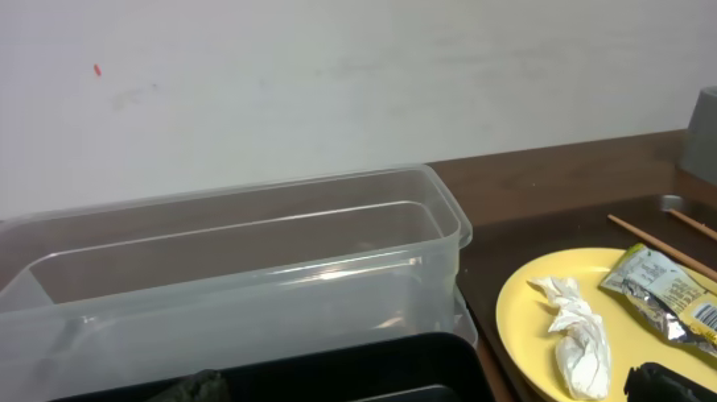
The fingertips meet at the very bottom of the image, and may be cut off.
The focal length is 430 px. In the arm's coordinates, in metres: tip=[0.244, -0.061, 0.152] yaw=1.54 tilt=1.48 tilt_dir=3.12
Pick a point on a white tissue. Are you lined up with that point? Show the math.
White tissue: at (584, 357)
Spot straight below the gripper: below the image
Error right in the image ≈ 0.099 m
Error up in the image ≈ 0.127 m
Image right, in the arm's axes = (cos(yaw), sin(yaw)) = (cos(1.54), sin(1.54)) = (0.031, 1.000)
Image up, in the arm's axes = (-sin(yaw), cos(yaw)) = (-1.000, 0.031)
Move = error right × image right + error up × image up = 0.099 × (0.031, 1.000) + 0.127 × (-1.000, 0.031) = (-0.124, 0.103) m
Target = tip + move = (0.244, -0.061) + (-0.124, 0.103) = (0.120, 0.042) m
Distance to move = √((-0.124)² + 0.103²) = 0.161 m
Lined up (within 0.02 m)? 0.161 ≥ 0.02, so no
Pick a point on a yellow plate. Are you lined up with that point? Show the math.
Yellow plate: at (639, 347)
Spot straight below the gripper: below the image
Error right in the image ≈ 0.151 m
Error up in the image ≈ 0.157 m
Image right, in the arm's axes = (cos(yaw), sin(yaw)) = (cos(1.54), sin(1.54)) = (0.031, 1.000)
Image up, in the arm's axes = (-sin(yaw), cos(yaw)) = (-1.000, 0.031)
Move = error right × image right + error up × image up = 0.151 × (0.031, 1.000) + 0.157 × (-1.000, 0.031) = (-0.152, 0.156) m
Target = tip + move = (0.244, -0.061) + (-0.152, 0.156) = (0.092, 0.095) m
Distance to move = √((-0.152)² + 0.156²) = 0.218 m
Lined up (within 0.02 m)? 0.218 ≥ 0.02, so no
